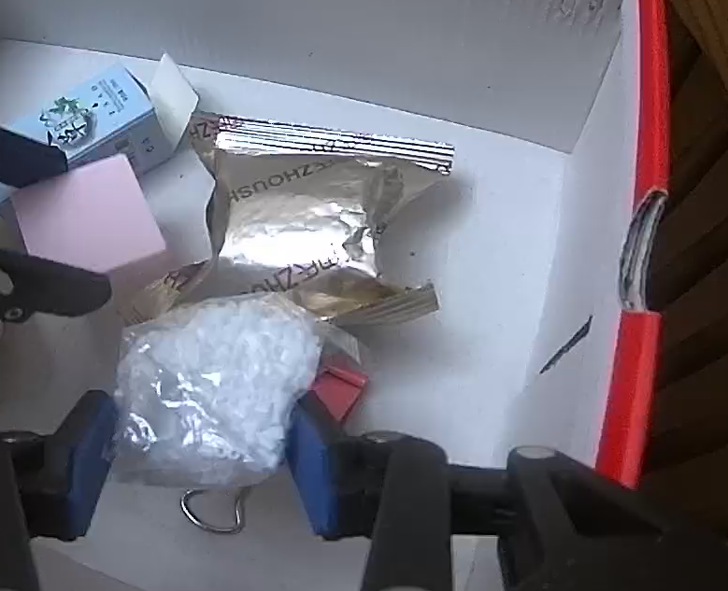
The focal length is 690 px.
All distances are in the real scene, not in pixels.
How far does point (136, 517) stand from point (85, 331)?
0.070 metres

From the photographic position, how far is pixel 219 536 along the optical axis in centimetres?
21.0

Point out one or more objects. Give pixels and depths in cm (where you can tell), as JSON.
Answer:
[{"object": "clear plastic bag", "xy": [214, 391]}, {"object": "crinkled gold foil packet", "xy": [312, 213], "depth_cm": 20.5}]

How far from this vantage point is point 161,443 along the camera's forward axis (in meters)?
0.134

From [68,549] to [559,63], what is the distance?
232mm

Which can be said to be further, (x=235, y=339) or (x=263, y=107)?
(x=263, y=107)

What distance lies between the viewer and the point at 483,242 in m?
0.254

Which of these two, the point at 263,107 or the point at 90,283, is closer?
the point at 90,283

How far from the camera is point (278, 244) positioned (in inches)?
7.96

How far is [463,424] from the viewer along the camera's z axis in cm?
22.8

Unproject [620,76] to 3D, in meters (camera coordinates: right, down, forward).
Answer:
(0.079, -0.062, 0.192)

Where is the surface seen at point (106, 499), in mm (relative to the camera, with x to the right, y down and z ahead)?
(-82, 69, 212)

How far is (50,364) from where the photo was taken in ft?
0.751

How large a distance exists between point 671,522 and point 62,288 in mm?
161

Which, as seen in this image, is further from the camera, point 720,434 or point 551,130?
point 720,434

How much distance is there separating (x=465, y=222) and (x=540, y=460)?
0.547ft

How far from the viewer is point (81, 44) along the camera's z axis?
0.921 feet

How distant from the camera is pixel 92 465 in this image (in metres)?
0.110
